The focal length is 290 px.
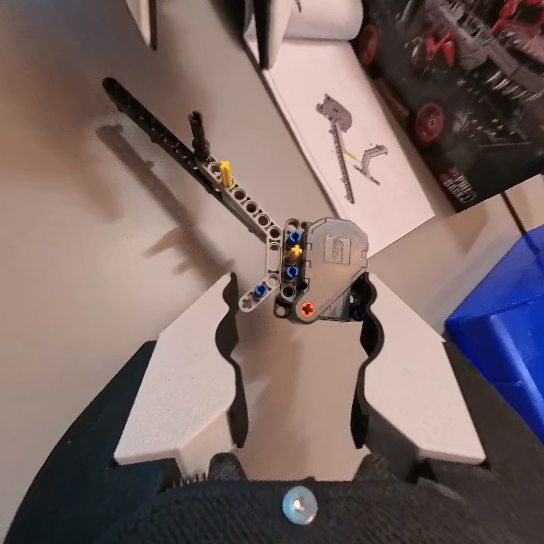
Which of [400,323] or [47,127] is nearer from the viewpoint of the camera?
[400,323]

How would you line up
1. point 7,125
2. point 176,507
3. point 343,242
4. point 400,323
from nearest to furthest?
point 176,507 < point 400,323 < point 343,242 < point 7,125

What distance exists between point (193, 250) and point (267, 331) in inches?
2.66

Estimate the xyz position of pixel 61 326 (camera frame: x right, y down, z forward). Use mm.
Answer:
(-98, 27, 147)

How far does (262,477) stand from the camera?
0.522 ft

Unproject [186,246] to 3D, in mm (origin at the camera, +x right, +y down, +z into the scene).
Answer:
(-49, -14, 184)

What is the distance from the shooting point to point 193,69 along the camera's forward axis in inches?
8.89

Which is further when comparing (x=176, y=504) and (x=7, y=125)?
(x=7, y=125)

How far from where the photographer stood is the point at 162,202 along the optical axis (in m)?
0.187

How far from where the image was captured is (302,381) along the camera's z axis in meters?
0.188

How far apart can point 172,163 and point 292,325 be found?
12.7cm

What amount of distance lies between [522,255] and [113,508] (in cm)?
40.7

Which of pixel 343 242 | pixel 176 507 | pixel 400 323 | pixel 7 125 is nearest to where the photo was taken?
pixel 176 507

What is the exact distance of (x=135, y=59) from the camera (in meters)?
0.208

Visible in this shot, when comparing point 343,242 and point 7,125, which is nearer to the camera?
point 343,242

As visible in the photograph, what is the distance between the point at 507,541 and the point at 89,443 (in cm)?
8.0

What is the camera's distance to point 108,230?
0.169 m

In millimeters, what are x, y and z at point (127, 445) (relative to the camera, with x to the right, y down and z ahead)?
(-30, 37, 62)

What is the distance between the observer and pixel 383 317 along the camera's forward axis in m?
0.096

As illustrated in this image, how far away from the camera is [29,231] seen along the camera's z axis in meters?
0.155

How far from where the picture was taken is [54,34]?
191 mm

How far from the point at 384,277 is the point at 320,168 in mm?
107

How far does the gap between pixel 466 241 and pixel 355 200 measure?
166 mm
